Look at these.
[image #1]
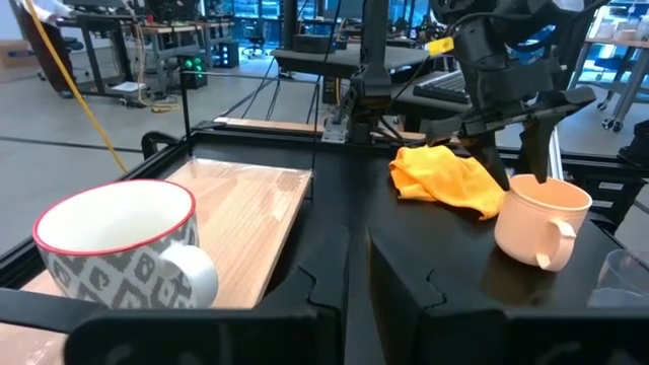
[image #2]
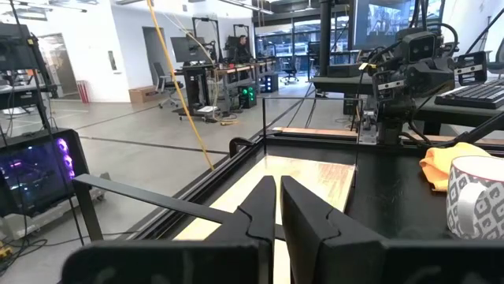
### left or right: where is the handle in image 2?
Right

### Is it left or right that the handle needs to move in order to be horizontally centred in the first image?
Right

